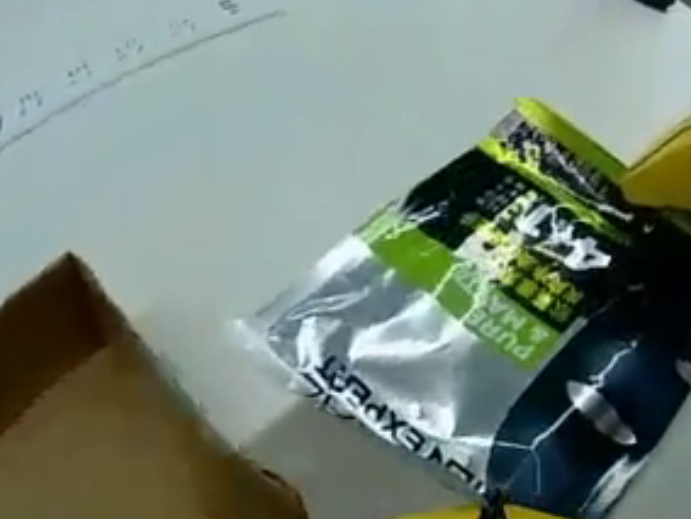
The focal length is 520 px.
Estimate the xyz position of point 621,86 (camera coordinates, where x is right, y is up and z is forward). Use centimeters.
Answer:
(20.4, 13.6, 33.4)

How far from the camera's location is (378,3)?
37.7 cm

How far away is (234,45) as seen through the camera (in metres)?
0.34

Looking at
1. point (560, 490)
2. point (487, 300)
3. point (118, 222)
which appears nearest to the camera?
point (560, 490)

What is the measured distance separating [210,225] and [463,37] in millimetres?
237

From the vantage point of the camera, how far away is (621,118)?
1.020ft

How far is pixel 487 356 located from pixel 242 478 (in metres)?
0.09

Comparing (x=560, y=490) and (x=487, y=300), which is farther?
(x=487, y=300)

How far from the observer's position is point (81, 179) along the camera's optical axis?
265 millimetres

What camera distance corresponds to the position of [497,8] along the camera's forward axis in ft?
1.27

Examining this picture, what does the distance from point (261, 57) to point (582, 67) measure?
24.0cm

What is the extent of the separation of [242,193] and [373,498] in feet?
0.52

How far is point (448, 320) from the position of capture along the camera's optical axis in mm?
151

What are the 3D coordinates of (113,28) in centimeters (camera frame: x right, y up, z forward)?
(-20.1, 18.0, 35.6)

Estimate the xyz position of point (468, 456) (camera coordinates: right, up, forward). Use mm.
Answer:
(31, -53, 129)

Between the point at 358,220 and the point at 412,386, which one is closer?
the point at 412,386

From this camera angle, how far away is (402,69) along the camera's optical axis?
12.78 inches

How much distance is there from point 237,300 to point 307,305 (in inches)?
2.84

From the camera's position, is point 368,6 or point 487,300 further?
point 368,6

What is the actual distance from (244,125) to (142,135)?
0.06 m

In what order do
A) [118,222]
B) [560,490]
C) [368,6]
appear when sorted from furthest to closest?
[368,6]
[118,222]
[560,490]

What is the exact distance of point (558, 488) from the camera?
0.12 meters

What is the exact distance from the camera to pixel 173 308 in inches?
8.70
